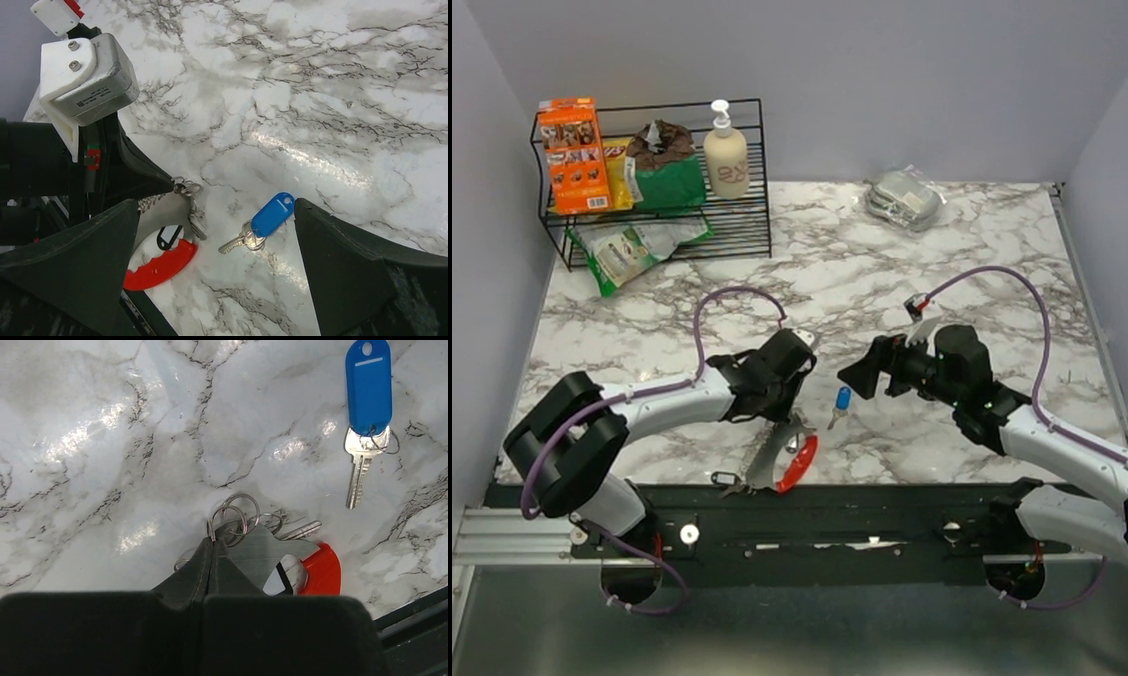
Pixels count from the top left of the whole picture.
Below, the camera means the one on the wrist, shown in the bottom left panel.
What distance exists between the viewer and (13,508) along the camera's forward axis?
0.146m

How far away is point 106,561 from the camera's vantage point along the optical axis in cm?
16.2

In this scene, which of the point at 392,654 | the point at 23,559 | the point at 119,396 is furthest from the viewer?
the point at 392,654

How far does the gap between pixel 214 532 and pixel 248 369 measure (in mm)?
88

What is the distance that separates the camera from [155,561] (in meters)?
0.166

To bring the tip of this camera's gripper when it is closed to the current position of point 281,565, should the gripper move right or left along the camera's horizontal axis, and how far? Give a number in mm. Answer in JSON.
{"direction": "right", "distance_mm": 42}

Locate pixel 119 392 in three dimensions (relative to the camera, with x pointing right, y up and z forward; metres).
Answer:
(-0.051, 0.057, 0.132)

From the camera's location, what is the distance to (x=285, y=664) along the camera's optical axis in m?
0.028

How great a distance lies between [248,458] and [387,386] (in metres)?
0.080

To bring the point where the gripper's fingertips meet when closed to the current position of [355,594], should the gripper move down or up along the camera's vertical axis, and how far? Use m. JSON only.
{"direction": "down", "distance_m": 0.040}

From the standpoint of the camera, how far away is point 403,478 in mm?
164

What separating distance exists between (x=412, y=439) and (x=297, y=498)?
74 mm

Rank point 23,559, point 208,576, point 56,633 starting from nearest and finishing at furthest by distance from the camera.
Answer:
point 56,633
point 208,576
point 23,559

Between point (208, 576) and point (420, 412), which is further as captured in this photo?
point (420, 412)

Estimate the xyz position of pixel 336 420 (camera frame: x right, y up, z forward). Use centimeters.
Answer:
(6.0, 4.9, 14.7)

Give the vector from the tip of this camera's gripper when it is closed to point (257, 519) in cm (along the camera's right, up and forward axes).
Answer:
(2.5, 1.4, 1.3)

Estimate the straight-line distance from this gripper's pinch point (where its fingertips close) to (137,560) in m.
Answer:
0.050

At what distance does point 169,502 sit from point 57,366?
0.269ft

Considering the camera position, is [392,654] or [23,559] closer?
[23,559]

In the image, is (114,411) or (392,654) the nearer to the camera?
(114,411)

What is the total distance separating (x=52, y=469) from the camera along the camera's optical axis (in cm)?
14.1

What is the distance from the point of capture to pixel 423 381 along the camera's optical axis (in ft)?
0.476

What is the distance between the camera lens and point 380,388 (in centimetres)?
13.9

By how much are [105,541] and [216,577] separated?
9.4 centimetres

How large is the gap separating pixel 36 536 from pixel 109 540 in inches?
1.54

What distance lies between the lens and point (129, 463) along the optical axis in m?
0.144

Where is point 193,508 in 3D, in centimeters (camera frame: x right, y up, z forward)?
(-1.8, 0.2, 15.6)
